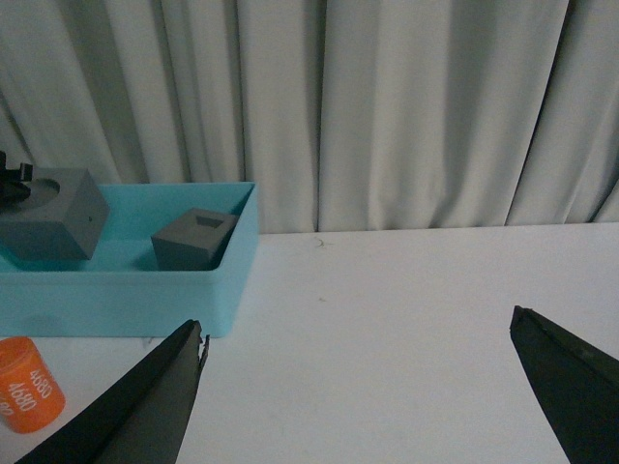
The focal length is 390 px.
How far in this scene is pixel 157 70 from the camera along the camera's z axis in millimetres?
514

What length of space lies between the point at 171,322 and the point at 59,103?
14.25 inches

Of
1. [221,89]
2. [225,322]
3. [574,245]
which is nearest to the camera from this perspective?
[225,322]

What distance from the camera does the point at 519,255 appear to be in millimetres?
594

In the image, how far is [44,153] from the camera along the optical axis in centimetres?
58.1

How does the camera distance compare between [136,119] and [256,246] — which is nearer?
[136,119]

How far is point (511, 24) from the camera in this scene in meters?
0.48

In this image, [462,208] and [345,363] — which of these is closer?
[345,363]

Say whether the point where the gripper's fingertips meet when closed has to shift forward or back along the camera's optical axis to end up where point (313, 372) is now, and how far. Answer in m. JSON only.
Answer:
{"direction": "forward", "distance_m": 0.316}

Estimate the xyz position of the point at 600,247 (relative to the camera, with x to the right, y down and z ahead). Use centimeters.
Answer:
(46.1, 1.8, 60.6)

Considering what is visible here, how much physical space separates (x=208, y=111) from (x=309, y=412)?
40.5 cm

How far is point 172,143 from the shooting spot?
575mm

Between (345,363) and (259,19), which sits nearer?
(345,363)

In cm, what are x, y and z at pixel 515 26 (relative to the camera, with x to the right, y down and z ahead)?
(26.1, -26.7, 48.4)

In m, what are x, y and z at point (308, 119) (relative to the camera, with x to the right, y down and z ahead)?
(-0.003, -0.172, 0.563)

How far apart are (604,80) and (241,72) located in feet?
1.61

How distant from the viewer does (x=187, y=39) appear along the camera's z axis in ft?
1.59

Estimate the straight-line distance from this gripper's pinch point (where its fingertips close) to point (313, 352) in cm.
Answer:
35.8

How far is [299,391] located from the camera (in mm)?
396

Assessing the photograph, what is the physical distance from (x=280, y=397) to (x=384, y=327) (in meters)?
0.16

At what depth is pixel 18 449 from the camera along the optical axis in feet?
1.16

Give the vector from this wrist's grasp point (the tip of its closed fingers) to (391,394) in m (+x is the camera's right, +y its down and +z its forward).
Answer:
(0.075, 0.139, 0.290)

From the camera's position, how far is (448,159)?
61.1 centimetres

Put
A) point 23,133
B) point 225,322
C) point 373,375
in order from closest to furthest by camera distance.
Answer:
point 373,375 → point 225,322 → point 23,133

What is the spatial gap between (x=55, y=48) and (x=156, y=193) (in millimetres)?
228

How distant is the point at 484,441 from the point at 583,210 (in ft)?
1.66

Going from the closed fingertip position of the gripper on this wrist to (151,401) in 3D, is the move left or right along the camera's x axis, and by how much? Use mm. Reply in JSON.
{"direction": "left", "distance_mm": 39}
